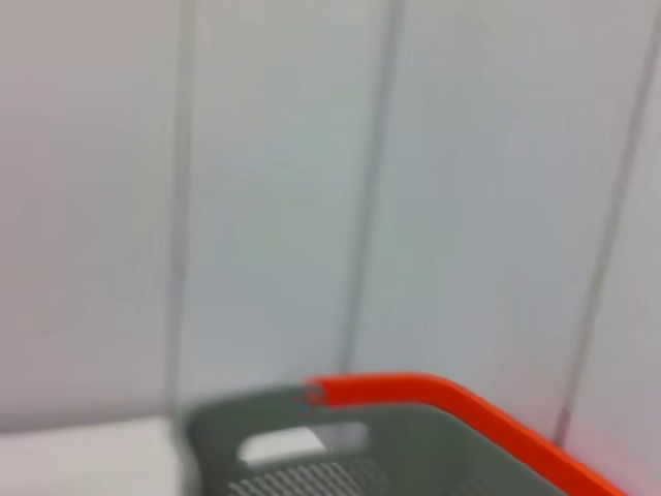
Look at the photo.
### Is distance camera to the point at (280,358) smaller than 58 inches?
Yes

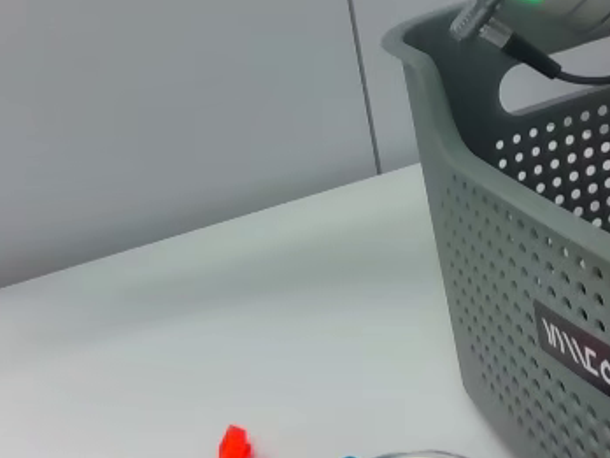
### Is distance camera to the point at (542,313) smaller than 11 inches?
No

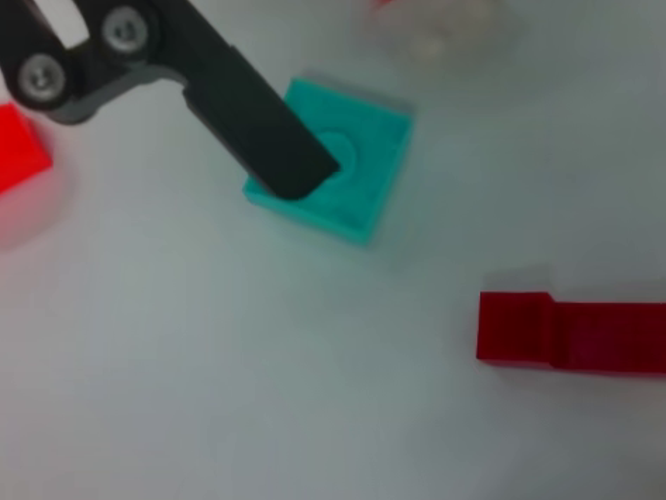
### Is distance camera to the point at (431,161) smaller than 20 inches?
Yes

